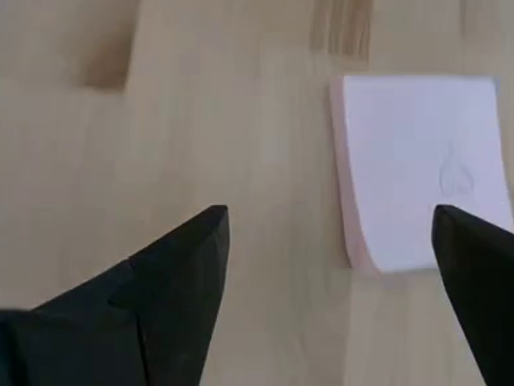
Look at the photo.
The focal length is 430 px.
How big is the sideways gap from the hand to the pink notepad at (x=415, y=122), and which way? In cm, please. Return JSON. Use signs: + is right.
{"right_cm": 4.2}
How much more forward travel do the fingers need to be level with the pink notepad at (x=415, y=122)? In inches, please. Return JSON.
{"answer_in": 3.0}
